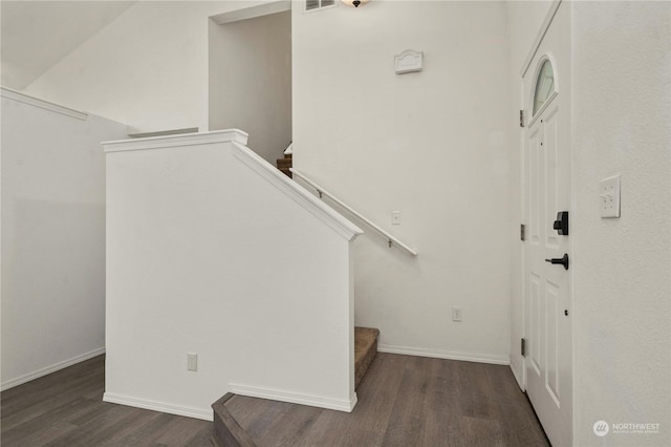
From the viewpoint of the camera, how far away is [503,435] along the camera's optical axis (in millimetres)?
1778

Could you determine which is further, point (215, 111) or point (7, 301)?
point (215, 111)

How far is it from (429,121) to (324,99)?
100 cm

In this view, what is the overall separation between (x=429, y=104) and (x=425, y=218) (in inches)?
38.3

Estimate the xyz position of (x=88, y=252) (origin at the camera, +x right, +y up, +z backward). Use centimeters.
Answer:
(-251, -29, -357)

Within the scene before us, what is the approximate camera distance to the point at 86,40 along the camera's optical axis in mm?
4441

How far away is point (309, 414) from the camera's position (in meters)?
1.95

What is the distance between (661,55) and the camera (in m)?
0.77

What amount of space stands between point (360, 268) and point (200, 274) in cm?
139

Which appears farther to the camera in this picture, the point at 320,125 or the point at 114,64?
the point at 114,64

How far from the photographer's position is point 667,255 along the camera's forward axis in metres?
0.77

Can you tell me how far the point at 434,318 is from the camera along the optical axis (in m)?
2.93

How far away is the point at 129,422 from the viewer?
2.27 meters

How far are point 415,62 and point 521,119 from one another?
43.1 inches

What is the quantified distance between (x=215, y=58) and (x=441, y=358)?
3.96 meters

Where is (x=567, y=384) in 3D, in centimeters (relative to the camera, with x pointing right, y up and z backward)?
(95, -66, -143)

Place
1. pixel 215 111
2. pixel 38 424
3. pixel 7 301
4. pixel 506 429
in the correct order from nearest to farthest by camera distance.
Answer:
pixel 506 429
pixel 38 424
pixel 7 301
pixel 215 111

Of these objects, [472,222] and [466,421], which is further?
[472,222]

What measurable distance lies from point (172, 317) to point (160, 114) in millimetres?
2781

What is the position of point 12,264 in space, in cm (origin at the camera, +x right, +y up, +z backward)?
(-268, -34, -291)

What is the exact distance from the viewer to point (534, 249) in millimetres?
2064

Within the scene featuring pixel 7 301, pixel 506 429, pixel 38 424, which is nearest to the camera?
pixel 506 429

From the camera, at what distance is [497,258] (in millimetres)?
2807
